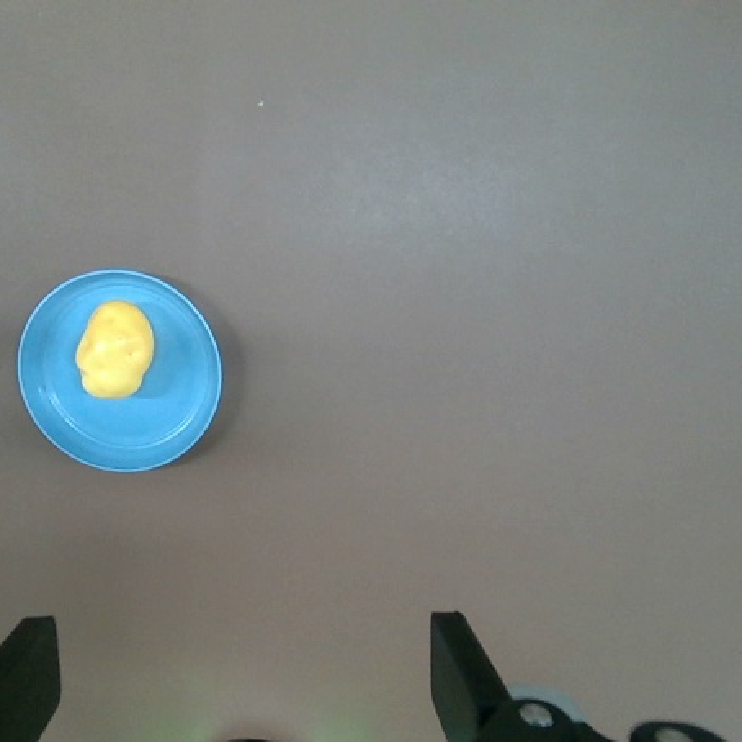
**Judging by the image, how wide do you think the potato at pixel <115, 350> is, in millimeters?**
67mm.

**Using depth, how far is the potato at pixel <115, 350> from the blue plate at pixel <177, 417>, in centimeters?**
9.6cm.

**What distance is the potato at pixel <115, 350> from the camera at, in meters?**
0.576m.

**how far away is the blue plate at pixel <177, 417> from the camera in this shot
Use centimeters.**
63.1cm.

